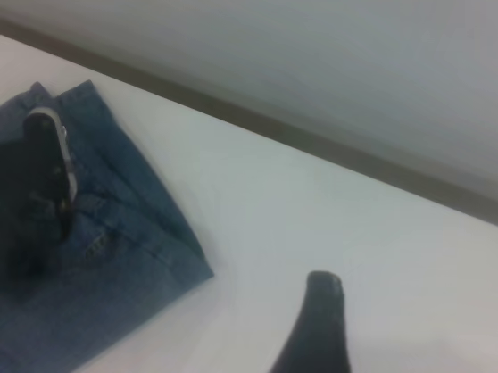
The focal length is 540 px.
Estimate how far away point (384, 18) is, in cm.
47.1
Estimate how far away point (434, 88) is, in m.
0.518
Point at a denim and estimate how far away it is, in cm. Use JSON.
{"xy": [131, 256], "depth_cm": 54.0}
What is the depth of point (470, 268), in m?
0.551
